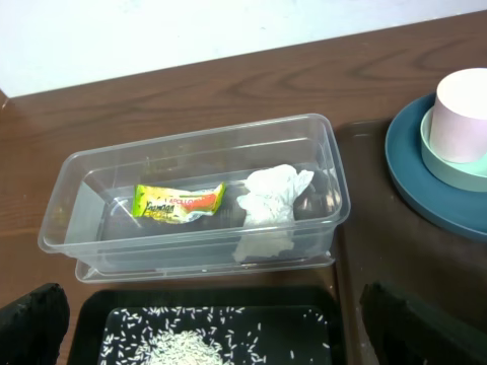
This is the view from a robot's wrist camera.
(1) how much to move the arm left or right and up or down so it lines up with the rice-strewn black tray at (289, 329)
[1] 79 mm left; 207 mm down
[2] 79 mm right; 207 mm down
[3] 79 mm right; 207 mm up
[4] 79 mm left; 207 mm up
Solution: 2
(2) left or right for the cup
[1] right
[2] left
Solution: 1
(3) Gripper needs to go left or right to reach the yellow-green-orange snack wrapper?
[1] left
[2] right
Solution: 1
(4) Is the white tissue positioned less than 520 mm from the arm's fingertips?
[1] No
[2] Yes
Solution: 2
(5) Teleop check — nudging the hand 200 mm forward, would it still be short of the rice-strewn black tray?
[1] Yes
[2] No
Solution: 2
(6) Is the yellow-green-orange snack wrapper beyond where the jaws end up after a 200 mm advance along their pointing direction?
[1] No
[2] Yes
Solution: 2
(7) How far must the end effector move forward until its tips are level with the cup?
[1] 272 mm
[2] 411 mm
Solution: 1
